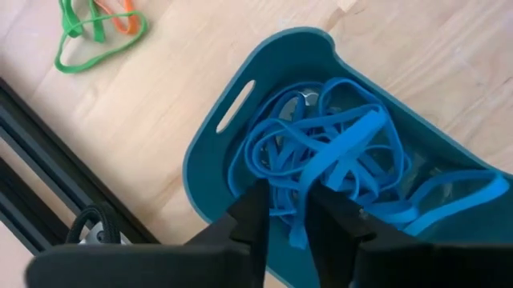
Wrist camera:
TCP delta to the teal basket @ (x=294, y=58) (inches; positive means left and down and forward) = +0, -2, +2
